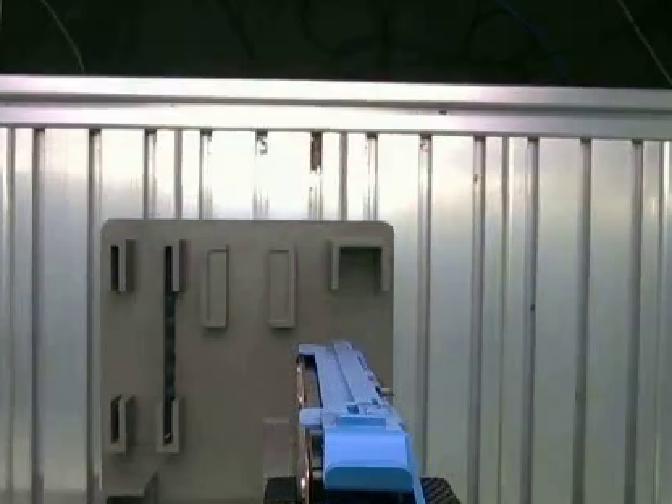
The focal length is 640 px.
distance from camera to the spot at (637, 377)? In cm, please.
48.8 cm

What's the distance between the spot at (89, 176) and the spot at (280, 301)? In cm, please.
16.5 cm

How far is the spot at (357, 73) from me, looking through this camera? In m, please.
1.295 m

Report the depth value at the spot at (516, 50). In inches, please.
51.8 in

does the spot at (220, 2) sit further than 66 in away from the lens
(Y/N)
N

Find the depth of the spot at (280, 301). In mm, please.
448 mm

